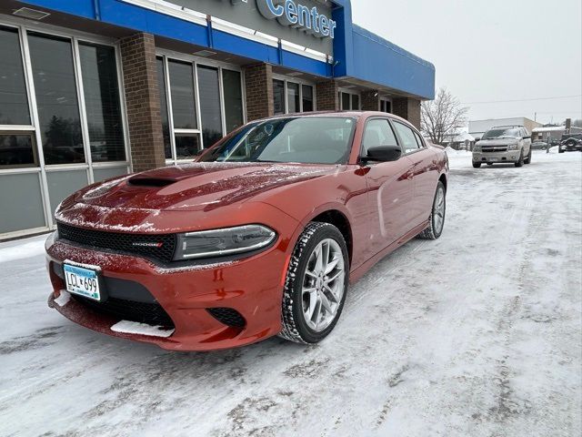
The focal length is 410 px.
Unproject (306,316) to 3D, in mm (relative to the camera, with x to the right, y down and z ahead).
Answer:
(89, 579, 2406)

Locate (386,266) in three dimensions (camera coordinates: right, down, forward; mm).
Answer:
(958, 481, 4098)

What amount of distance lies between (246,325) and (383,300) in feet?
4.92

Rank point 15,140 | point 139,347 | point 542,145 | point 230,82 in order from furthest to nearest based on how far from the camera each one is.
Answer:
point 542,145, point 230,82, point 15,140, point 139,347

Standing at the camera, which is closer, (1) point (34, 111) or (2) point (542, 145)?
(1) point (34, 111)

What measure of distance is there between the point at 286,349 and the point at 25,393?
1.42 metres

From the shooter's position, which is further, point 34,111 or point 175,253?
point 34,111

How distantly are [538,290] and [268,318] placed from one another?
96.9 inches

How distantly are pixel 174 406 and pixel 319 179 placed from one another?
1510 mm

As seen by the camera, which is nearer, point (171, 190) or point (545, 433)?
point (545, 433)

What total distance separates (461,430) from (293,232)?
1.21 metres

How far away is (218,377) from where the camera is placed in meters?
2.21

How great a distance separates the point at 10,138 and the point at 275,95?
6291 millimetres

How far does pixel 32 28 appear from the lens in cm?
583

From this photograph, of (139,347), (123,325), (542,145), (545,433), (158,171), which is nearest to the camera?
(545,433)

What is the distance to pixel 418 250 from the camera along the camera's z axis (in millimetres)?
4645

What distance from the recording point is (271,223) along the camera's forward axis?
2.12 meters

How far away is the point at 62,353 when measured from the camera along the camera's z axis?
251 cm

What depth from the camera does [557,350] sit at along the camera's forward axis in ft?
7.89

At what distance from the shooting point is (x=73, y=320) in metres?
2.29

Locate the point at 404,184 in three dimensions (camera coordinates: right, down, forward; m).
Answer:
(1.06, -0.32, 3.79)

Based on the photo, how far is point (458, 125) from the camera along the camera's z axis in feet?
163

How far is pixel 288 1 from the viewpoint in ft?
30.6
